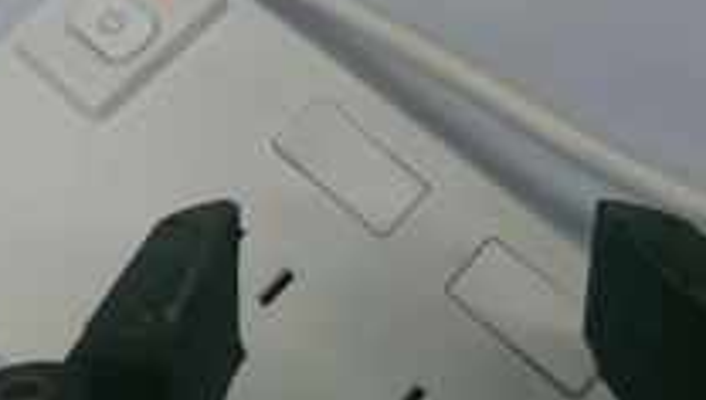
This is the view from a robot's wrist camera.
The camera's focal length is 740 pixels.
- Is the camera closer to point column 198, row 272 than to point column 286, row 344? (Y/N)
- Y.
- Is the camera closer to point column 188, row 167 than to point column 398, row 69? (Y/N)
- Y.
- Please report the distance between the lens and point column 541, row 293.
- Approximately 130 mm.
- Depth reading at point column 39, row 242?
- Approximately 139 mm.
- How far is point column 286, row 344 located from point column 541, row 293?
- Approximately 46 mm.
